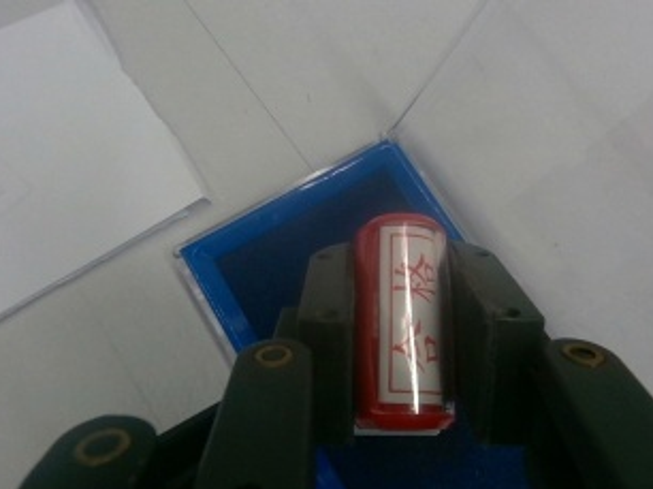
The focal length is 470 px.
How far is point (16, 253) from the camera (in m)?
0.157
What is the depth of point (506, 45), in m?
0.201
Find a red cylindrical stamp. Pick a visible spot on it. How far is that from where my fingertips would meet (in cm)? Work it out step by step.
Where the fingertips would meet: pixel (394, 282), depth ≈ 11.2 cm
Red cylindrical stamp: pixel (404, 400), depth ≈ 8.5 cm
Ahead = object depth − fingertip depth = 8.5 − 11.2 = -2.7 cm
Right of the fingertips ≈ 0.0 cm
Down from the fingertips ≈ 2.0 cm
Straight-line distance = √(ahead² + right² + down²) = √((-2.7)² + 0.0² + 2.0²) = 3.4 cm
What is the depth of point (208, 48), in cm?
18.8
